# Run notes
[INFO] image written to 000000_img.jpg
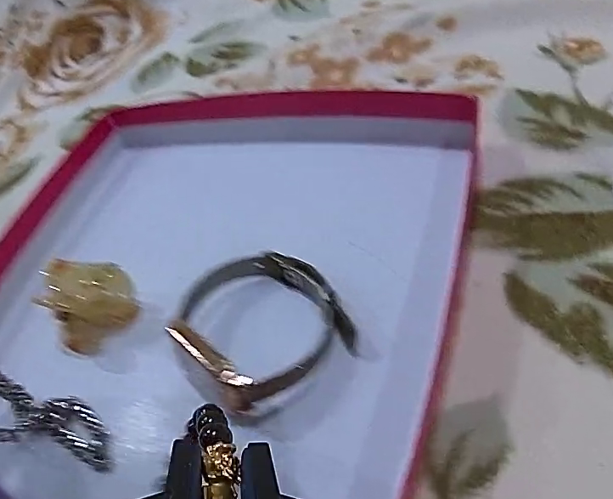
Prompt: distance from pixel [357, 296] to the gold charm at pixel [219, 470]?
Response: 9.2 cm

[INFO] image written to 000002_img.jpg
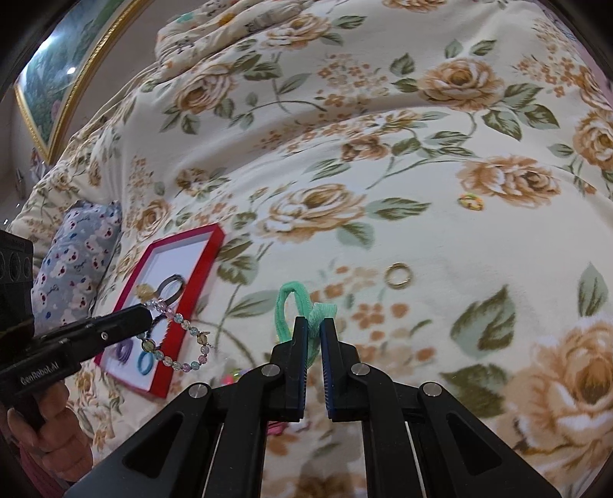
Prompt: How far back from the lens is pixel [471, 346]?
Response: 13.3 cm

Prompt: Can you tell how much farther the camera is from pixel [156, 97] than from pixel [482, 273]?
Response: 25.4 cm

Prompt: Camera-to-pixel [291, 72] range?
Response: 38.3 cm

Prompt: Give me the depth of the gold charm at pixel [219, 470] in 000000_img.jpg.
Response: 11.7 cm

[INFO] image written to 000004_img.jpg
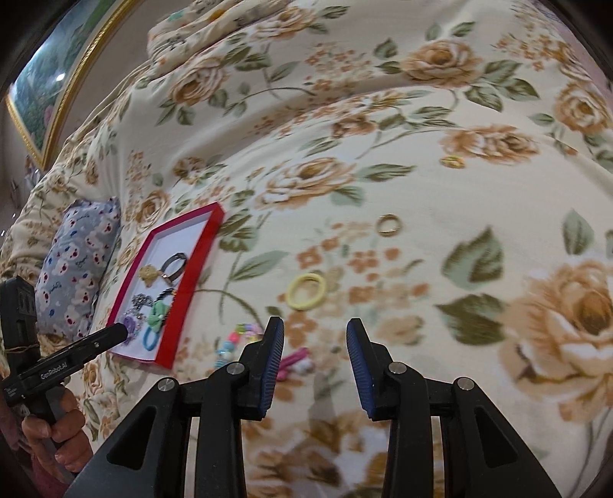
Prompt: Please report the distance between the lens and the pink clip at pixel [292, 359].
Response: 16.9 cm

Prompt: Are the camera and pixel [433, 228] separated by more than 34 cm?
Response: no

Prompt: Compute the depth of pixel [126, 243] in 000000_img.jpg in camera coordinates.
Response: 24.7 cm

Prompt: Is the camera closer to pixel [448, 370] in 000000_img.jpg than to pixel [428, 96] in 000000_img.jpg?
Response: yes

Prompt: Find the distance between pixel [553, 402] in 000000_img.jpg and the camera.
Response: 14.5 cm

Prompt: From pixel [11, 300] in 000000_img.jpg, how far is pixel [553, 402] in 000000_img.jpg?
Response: 24.5 cm

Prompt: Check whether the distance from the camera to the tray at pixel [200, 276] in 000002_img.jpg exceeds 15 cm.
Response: yes

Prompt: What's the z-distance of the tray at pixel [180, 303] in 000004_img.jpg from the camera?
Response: 27.1 cm

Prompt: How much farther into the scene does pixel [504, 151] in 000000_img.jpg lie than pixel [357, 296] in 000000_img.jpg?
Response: 3.2 cm

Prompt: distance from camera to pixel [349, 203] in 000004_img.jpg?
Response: 26.0 cm

